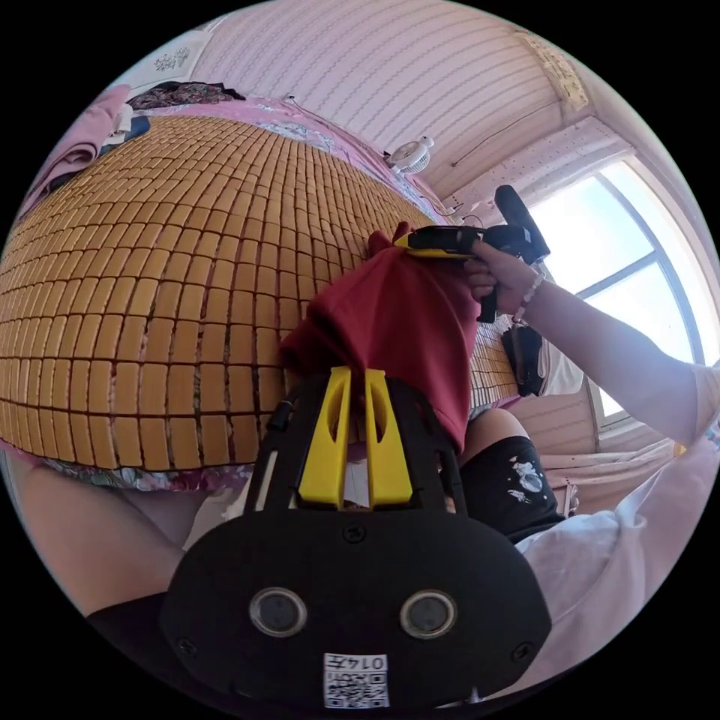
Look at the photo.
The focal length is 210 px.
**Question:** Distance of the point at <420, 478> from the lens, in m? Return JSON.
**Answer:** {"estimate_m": 0.064}

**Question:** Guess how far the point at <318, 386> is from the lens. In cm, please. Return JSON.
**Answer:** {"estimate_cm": 10.3}

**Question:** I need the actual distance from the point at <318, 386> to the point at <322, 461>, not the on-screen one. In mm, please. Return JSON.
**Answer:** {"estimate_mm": 42}

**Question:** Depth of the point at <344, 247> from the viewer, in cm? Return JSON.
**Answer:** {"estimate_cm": 28.2}

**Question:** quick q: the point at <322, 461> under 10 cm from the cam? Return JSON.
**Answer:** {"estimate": true}

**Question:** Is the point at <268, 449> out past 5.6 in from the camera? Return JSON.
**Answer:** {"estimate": false}

